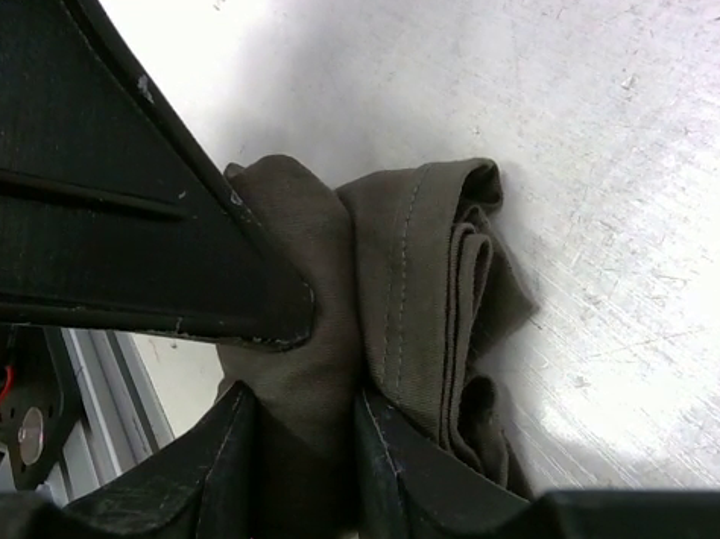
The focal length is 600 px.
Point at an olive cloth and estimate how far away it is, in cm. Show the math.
Pixel: (404, 261)
Edges: (219, 354), (479, 358)
Span in pixels = √((479 − 219)² + (358 − 354)²) = 260 px
Actual span ≈ 6.1 cm
Distance = focal length × actual span ÷ span in pixels = 600 × 6.1 ÷ 260 = 14.1 cm
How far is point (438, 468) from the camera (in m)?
0.09
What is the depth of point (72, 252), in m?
0.11
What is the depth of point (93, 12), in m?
0.11
